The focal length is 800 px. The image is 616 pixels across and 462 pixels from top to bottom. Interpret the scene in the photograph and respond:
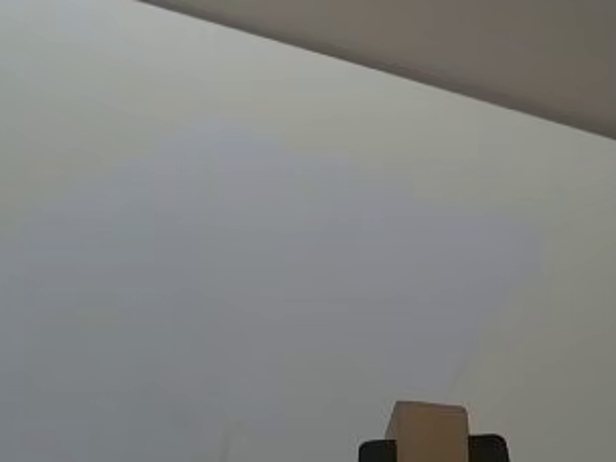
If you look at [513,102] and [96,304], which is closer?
[96,304]

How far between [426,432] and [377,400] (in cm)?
13.2

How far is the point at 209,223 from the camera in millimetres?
384

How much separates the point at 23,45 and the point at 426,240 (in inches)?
12.05

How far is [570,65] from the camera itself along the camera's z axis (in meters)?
0.483

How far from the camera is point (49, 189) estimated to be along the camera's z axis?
0.403m

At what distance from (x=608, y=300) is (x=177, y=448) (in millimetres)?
197

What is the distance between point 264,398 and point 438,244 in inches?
4.88

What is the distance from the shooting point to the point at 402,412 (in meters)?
0.172

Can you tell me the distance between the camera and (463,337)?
0.326 meters

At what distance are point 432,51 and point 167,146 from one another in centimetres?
19.4

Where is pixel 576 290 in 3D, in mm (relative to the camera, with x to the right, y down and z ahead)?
(122, 27, 350)

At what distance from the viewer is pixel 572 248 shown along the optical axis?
377 millimetres

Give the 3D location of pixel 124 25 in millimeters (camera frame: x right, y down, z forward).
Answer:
(-124, -141, 573)

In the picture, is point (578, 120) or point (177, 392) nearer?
point (177, 392)

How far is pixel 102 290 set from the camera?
1.124 feet

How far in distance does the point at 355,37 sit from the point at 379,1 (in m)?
0.032

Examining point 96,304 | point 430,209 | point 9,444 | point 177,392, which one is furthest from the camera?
point 430,209

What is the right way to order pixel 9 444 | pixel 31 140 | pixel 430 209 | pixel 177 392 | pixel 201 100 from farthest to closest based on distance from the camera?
pixel 201 100
pixel 31 140
pixel 430 209
pixel 177 392
pixel 9 444

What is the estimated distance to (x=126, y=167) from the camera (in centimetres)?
42.0

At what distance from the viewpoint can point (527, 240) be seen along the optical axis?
0.381 metres

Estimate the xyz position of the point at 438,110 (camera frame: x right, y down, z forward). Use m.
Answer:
(0.081, -0.075, 0.490)

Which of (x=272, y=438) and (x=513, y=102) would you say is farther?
(x=513, y=102)
